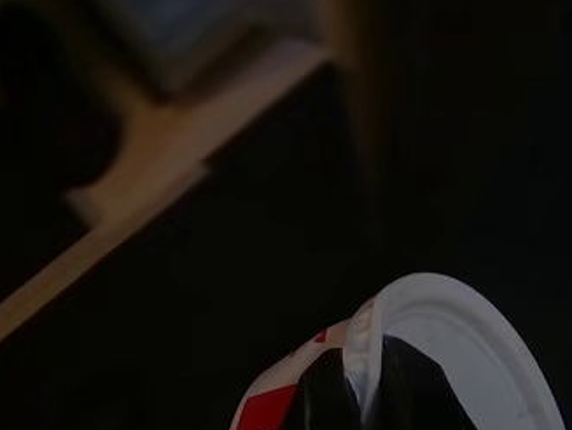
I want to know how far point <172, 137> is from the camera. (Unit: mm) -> 590 mm.
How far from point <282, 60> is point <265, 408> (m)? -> 0.481 m.
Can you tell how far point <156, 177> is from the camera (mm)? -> 584 mm.
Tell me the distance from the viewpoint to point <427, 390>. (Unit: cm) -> 8.7 cm.
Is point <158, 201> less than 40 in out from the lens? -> Yes.
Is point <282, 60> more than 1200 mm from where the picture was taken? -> No.
